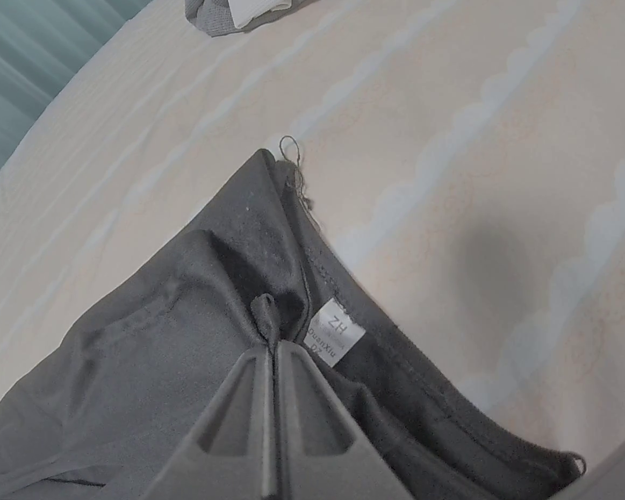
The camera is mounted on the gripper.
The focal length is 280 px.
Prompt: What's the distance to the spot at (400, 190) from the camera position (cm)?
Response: 12.5 centimetres

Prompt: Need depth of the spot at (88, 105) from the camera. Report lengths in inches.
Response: 15.3 inches

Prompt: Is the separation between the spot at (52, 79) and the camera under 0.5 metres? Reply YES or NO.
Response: NO

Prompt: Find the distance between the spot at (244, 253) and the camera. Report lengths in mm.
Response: 124 millimetres

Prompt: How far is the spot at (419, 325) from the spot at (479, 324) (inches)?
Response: 0.9 inches

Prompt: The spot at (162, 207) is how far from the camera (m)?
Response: 0.179 metres

